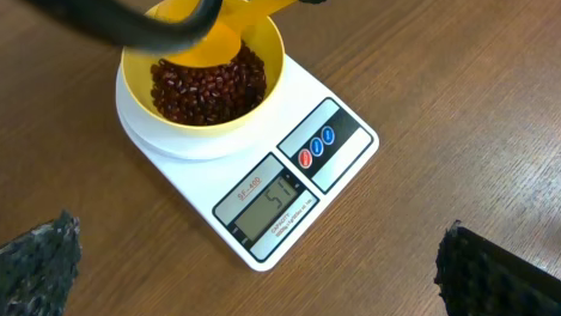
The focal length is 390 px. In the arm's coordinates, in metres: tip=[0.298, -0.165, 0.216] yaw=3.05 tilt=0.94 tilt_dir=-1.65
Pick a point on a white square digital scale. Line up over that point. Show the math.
White square digital scale: at (260, 177)
Going straight down, the gripper lands at: (263, 288)
Error right in the picture ≈ -0.003 m
Error up in the picture ≈ 0.080 m
Picture right, in the arm's axes = (cos(yaw), sin(yaw)) = (cos(3.05), sin(3.05)) = (-0.996, 0.091)
Picture up, in the arm's axes = (-sin(yaw), cos(yaw)) = (-0.091, -0.996)
Move = error right × picture right + error up × picture up = -0.003 × (-0.996, 0.091) + 0.080 × (-0.091, -0.996) = (-0.004, -0.080) m
Target = tip + move = (0.298, -0.165) + (-0.004, -0.080) = (0.294, -0.245) m
Length of the move = √((-0.004)² + (-0.080)²) = 0.080 m
Lined up before the move (within 0.02 m)? 0.080 ≥ 0.02, so no
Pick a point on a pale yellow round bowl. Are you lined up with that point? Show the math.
Pale yellow round bowl: at (262, 40)
Going straight down, the gripper lands at: (263, 288)
Error right in the picture ≈ -0.002 m
Error up in the picture ≈ 0.180 m
Picture right, in the arm's axes = (cos(yaw), sin(yaw)) = (cos(3.05), sin(3.05)) = (-0.996, 0.091)
Picture up, in the arm's axes = (-sin(yaw), cos(yaw)) = (-0.091, -0.996)
Move = error right × picture right + error up × picture up = -0.002 × (-0.996, 0.091) + 0.180 × (-0.091, -0.996) = (-0.014, -0.179) m
Target = tip + move = (0.298, -0.165) + (-0.014, -0.179) = (0.284, -0.344) m
Length of the move = √((-0.014)² + (-0.179)²) = 0.180 m
Lined up (within 0.02 m)? 0.180 ≥ 0.02, so no
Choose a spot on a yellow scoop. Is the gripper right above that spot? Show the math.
Yellow scoop: at (218, 48)
Going straight down, the gripper lands at: (263, 288)
Error right in the picture ≈ -0.036 m
Error up in the picture ≈ 0.162 m
Picture right, in the arm's axes = (cos(yaw), sin(yaw)) = (cos(3.05), sin(3.05)) = (-0.996, 0.091)
Picture up, in the arm's axes = (-sin(yaw), cos(yaw)) = (-0.091, -0.996)
Move = error right × picture right + error up × picture up = -0.036 × (-0.996, 0.091) + 0.162 × (-0.091, -0.996) = (0.021, -0.165) m
Target = tip + move = (0.298, -0.165) + (0.021, -0.165) = (0.319, -0.330) m
Length of the move = √(0.021² + (-0.165)²) = 0.166 m
Lined up (within 0.02 m)? 0.166 ≥ 0.02, so no
